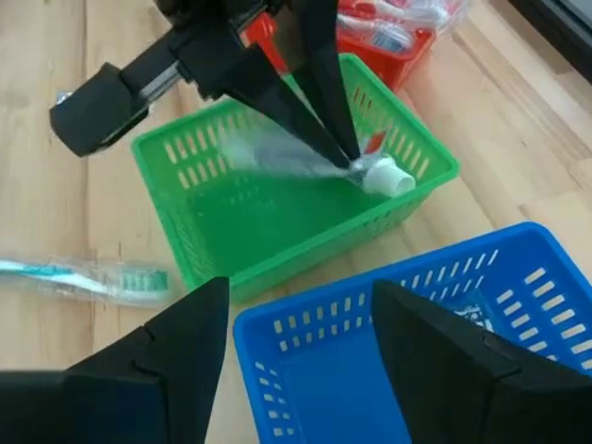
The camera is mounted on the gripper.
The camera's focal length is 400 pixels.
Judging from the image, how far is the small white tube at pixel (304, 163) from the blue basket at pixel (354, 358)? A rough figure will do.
108 mm
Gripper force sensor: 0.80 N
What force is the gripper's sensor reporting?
0.80 N
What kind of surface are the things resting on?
A light wooden surface
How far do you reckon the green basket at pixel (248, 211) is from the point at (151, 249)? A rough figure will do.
69 mm
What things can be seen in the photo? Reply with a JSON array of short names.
["green basket", "blue basket", "red container", "toothbrush", "tube with a white cap", "black gripper"]
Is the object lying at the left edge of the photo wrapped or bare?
It is wrapped in clear plastic.
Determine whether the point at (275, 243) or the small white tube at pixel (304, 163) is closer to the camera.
the small white tube at pixel (304, 163)
